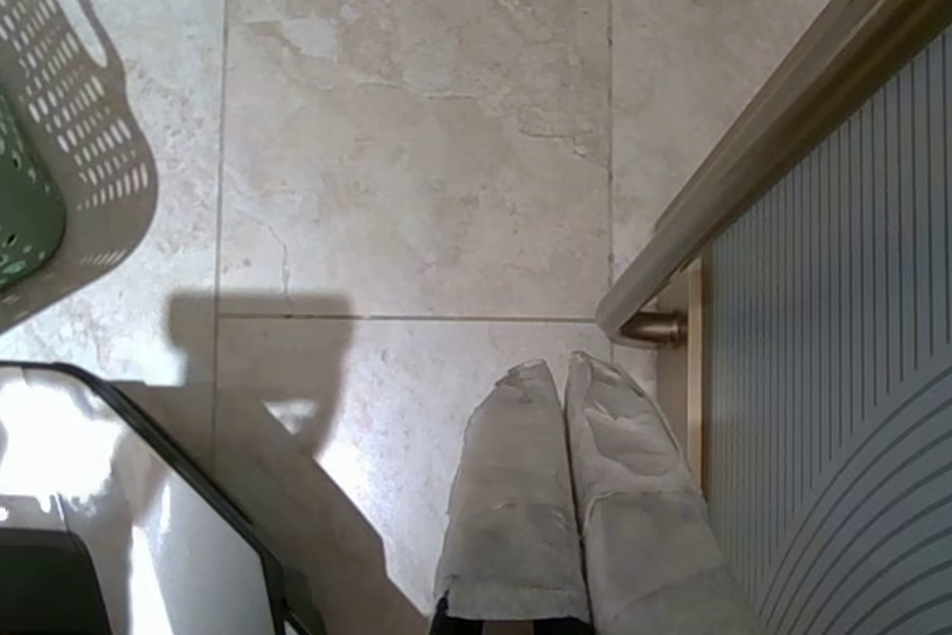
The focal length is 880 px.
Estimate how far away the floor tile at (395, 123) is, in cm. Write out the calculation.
Real size ≈ 32.1 cm
Edge pixels: (225, 123), (605, 123)
Size in the image = 605 - 225 = 380 px
Depth = focal length * real size / size in the image = 880 * 32.1 / 380 = 74.3 cm
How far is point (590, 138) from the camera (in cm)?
74.4
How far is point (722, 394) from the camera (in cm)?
58.9
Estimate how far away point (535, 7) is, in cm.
74.9
